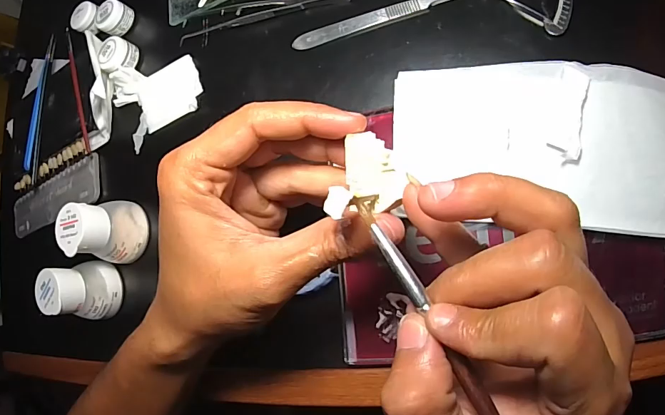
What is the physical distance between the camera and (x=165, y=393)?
8.84 inches

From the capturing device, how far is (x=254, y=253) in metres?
0.180

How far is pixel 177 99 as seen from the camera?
0.323 m

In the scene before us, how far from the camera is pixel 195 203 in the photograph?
0.596 feet

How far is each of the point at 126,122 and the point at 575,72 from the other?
0.341 metres

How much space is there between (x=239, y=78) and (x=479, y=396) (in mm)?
266

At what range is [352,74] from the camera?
279 millimetres

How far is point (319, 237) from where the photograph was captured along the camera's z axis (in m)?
0.179

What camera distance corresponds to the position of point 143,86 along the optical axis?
0.336 m

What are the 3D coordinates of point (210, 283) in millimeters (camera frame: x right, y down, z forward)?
(-51, 32, 179)

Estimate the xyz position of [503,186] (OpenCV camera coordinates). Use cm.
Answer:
(5.5, -0.7, 13.2)

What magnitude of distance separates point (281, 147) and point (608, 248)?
0.181m

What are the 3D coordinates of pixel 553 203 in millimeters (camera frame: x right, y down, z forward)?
(73, -2, 131)

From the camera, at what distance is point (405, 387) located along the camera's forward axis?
125 mm

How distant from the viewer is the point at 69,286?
0.912 ft
